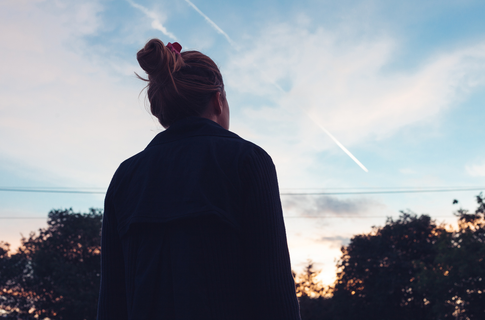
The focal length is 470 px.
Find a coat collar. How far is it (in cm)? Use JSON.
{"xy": [190, 130], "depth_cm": 107.0}
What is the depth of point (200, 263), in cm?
93.8
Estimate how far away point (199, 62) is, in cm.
113.4
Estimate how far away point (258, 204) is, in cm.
96.5
